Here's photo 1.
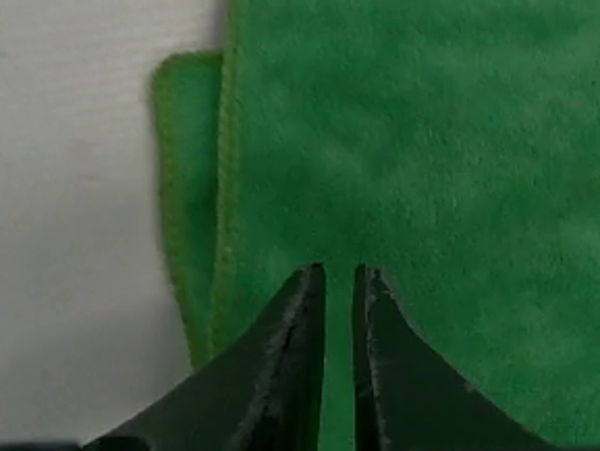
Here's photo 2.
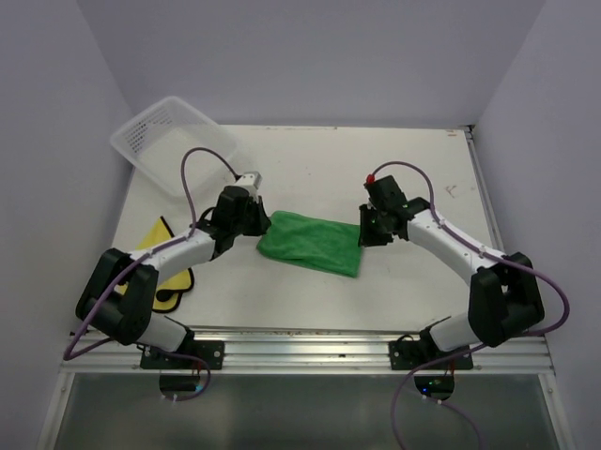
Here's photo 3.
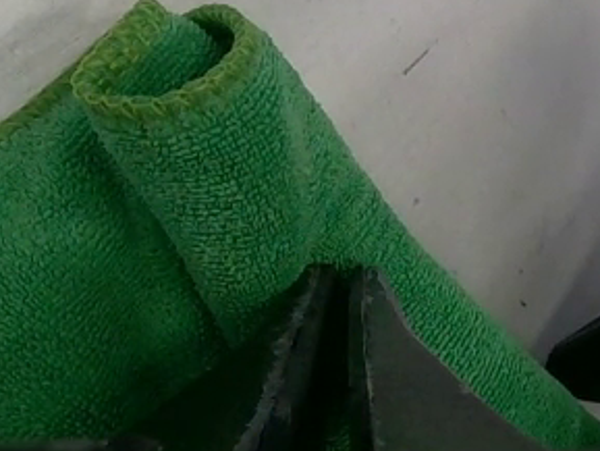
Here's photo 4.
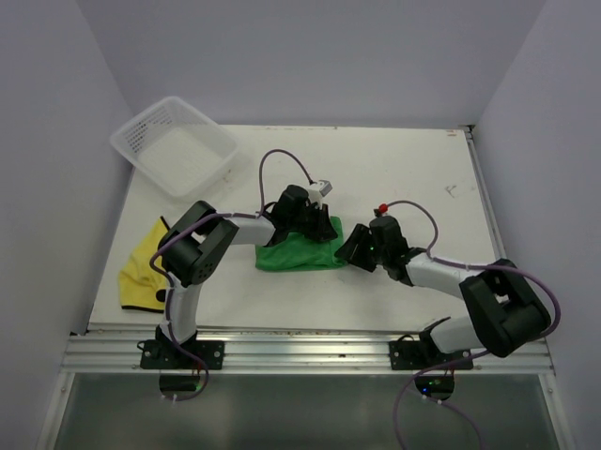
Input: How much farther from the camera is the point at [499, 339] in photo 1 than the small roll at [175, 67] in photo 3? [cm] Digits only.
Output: 9.2
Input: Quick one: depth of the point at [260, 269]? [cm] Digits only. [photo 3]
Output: 13.4
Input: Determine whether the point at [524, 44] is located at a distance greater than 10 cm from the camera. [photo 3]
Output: Yes.
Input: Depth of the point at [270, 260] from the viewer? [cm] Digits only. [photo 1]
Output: 20.9
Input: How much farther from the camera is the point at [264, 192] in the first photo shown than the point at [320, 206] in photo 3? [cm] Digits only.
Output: 6.0
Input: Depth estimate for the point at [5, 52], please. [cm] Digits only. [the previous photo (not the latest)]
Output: 13.8
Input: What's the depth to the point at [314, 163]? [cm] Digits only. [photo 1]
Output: 20.8
